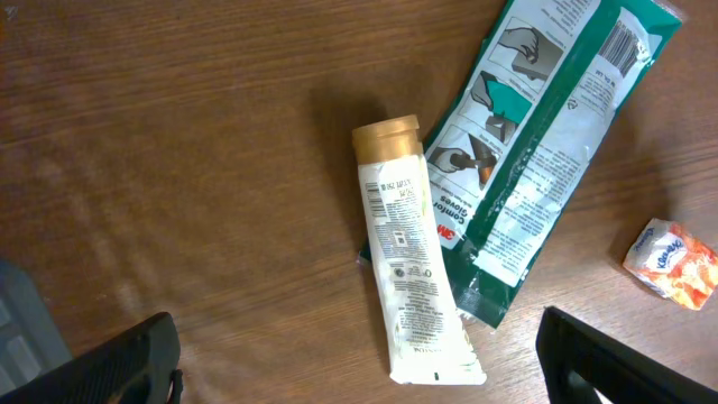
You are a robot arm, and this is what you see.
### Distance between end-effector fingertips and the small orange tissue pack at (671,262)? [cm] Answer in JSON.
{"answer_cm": 34.8}

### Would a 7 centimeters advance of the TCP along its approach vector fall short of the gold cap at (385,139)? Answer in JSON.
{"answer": true}

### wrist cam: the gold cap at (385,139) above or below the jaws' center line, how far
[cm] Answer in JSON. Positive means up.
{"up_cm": 0.4}

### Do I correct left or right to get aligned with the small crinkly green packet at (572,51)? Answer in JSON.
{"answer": "right"}

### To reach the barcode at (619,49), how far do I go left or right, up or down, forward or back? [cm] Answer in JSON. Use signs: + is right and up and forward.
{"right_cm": 21.2, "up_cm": 5.5, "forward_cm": 24.9}

